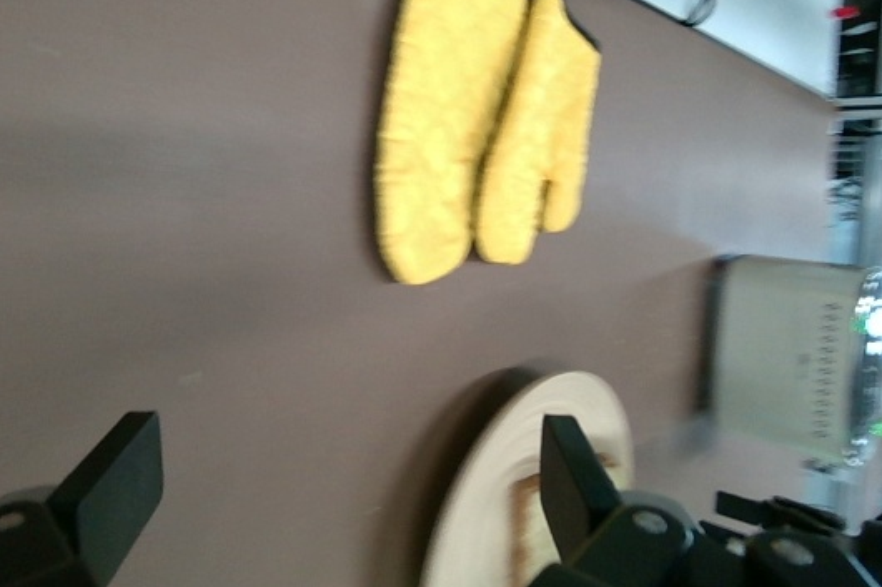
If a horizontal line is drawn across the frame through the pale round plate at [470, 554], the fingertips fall above it.
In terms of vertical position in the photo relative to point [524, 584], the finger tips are further up.
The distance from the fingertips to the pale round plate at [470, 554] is 417 millimeters.
